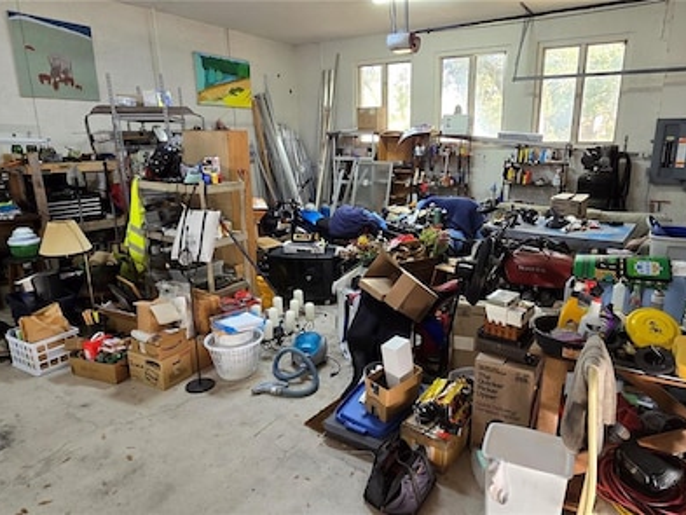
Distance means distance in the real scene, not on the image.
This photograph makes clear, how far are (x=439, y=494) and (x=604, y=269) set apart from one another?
5.02 feet

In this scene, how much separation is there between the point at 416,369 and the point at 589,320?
95cm

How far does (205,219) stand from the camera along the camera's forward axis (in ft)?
10.7

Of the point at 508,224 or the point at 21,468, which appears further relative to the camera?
the point at 508,224

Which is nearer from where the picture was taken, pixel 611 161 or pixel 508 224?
pixel 508 224

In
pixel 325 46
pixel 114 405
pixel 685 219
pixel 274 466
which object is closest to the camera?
pixel 274 466

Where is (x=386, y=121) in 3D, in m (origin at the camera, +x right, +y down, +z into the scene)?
(0.73, -2.18, 7.14)

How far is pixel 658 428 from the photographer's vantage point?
1.63m

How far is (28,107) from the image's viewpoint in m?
5.04

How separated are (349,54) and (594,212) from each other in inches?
188

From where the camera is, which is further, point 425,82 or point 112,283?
point 425,82

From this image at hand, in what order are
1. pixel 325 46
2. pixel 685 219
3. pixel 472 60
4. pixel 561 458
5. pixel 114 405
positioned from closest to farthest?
1. pixel 561 458
2. pixel 114 405
3. pixel 685 219
4. pixel 472 60
5. pixel 325 46

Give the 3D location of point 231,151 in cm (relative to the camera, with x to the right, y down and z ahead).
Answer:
(-86, -84, 364)

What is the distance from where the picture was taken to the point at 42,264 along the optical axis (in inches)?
175

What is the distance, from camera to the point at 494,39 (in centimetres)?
600

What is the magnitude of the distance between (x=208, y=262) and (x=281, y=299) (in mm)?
734

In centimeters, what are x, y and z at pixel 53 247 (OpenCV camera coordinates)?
(-198, -7, 330)

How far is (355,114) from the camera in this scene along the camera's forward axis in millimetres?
7607

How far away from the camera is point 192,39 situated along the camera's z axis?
21.4ft

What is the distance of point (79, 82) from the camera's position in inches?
213

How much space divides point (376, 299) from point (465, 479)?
1.10m

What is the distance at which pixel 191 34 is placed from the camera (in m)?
6.51

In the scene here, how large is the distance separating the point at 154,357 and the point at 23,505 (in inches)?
37.3
